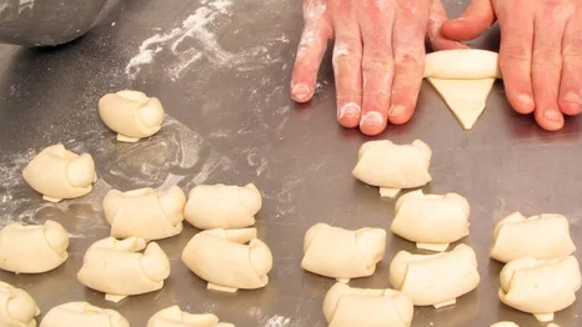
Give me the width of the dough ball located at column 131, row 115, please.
~4.6 cm
